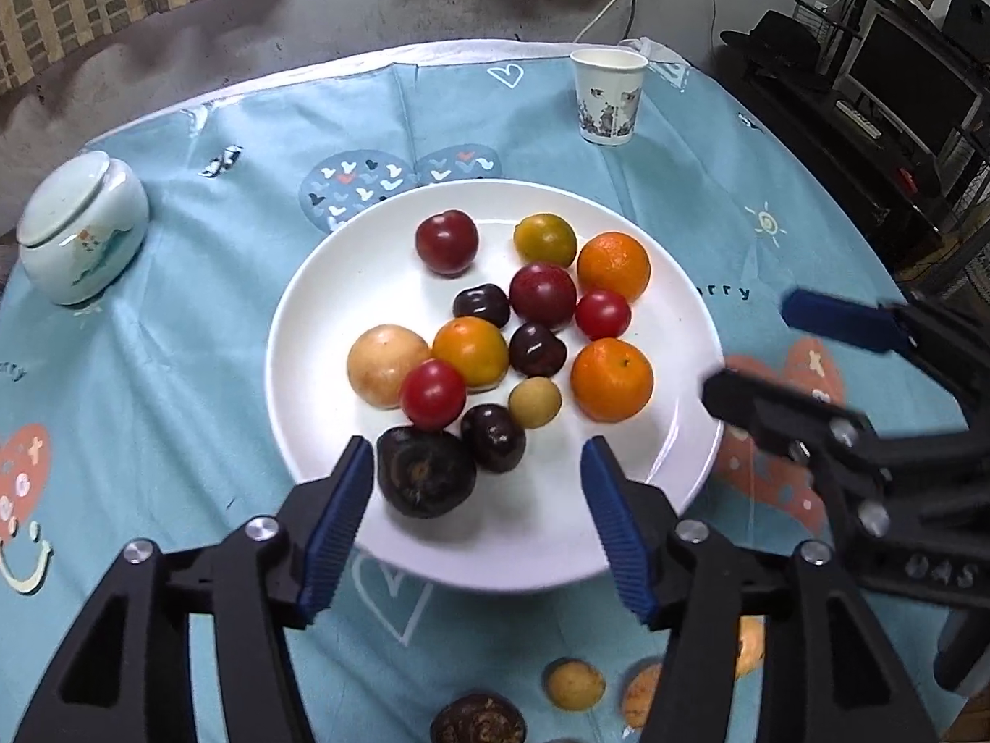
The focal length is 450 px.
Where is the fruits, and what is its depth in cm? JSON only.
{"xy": [513, 342], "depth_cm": 23.8}
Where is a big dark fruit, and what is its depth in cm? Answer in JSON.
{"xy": [425, 471], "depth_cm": 19.4}
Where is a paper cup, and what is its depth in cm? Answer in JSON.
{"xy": [608, 95], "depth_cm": 34.0}
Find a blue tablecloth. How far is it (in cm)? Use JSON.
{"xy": [187, 304], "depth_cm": 27.0}
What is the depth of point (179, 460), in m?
0.209
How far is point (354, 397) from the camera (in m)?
0.236
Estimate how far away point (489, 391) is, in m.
0.243
